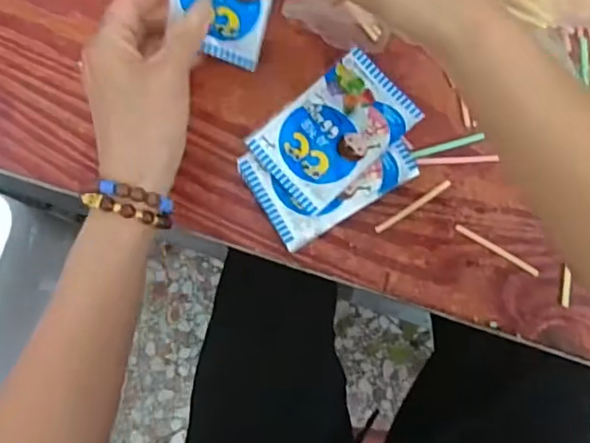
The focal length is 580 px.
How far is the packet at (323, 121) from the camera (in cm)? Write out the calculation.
Edge pixels: (277, 179), (388, 77)
Actual size: about 10.2 cm
Size in the image = sqrt((388 - 277)^2 + (179 - 77)^2) = 151 px
Depth = focal length * actual size / size in the image = 580 * 10.2 / 151 = 39.2 cm
